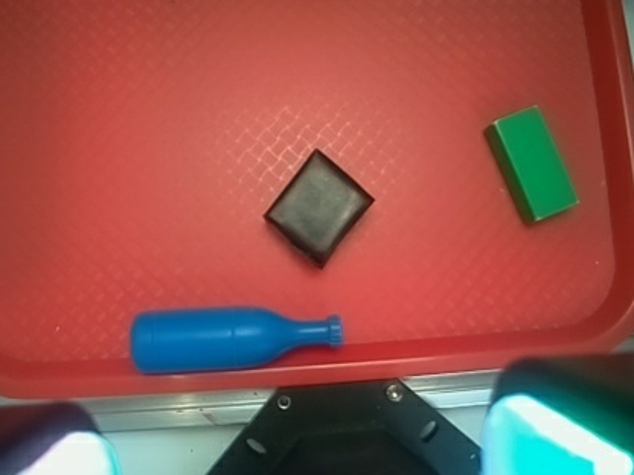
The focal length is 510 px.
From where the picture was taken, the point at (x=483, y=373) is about 28.7cm away.
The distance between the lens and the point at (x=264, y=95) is 29.8cm.
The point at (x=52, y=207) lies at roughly 28.8cm from the camera.
